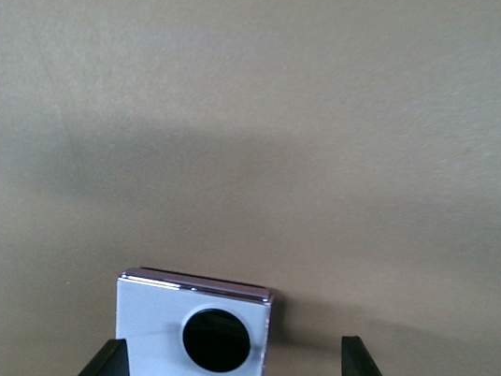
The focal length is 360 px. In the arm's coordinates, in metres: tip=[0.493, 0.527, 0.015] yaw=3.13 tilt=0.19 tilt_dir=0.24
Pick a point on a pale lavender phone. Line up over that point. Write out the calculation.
Pale lavender phone: pixel (193, 362)
Spot straight below the gripper: (235, 344)
Error right in the picture: about -0.020 m
Error up in the picture: about -0.009 m
Picture right, in the arm's axes = (cos(yaw), sin(yaw)) = (cos(3.13), sin(3.13)) = (-1.000, 0.012)
Picture up, in the arm's axes = (-sin(yaw), cos(yaw)) = (-0.012, -1.000)
Move = error right * picture right + error up * picture up = -0.020 * (-1.000, 0.012) + (-0.009) * (-0.012, -1.000) = (0.020, 0.009) m
Goal = tip + move = (0.493, 0.527) + (0.020, 0.009) = (0.513, 0.536) m
Distance to move = sqrt(0.020^2 + 0.009^2) = 0.022 m
Lined up before moving (within 0.02 m)? 0.022 >= 0.02, so no
